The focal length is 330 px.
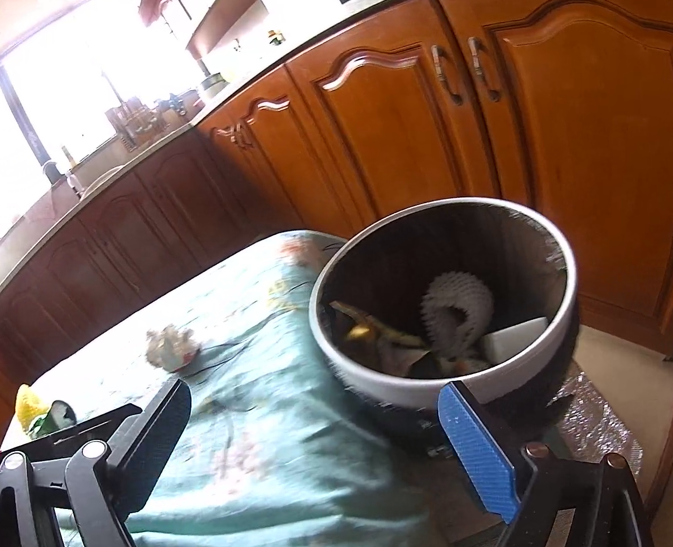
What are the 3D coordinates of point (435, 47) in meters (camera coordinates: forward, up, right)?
(0.429, 0.377, 0.172)

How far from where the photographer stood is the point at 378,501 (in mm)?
157

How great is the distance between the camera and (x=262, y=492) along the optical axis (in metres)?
0.167

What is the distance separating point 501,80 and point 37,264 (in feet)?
5.875

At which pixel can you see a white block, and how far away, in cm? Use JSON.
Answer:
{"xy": [516, 337], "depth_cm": 23.5}

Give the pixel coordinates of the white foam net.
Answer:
(455, 306)

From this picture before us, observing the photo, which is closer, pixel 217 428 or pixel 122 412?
pixel 122 412

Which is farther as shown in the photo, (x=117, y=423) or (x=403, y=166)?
(x=403, y=166)

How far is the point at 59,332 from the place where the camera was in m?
1.159

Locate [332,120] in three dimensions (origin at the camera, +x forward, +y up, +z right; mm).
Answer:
(752, 384, -5)

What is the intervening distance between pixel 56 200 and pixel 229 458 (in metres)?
2.018

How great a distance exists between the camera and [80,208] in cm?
114.1

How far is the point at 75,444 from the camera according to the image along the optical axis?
10.0 cm

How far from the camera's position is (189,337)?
31.5 centimetres

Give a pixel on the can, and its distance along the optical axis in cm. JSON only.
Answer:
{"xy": [55, 416], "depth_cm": 27.9}

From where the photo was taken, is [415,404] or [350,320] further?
[350,320]

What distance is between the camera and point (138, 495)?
0.060m

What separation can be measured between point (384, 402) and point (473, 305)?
0.158m

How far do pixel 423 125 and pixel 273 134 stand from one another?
1.865 feet

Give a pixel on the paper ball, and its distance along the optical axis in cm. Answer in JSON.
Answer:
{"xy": [171, 345], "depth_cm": 29.2}

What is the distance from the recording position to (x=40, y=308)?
1.081m

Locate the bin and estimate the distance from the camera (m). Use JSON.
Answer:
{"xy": [389, 387], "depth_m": 0.177}
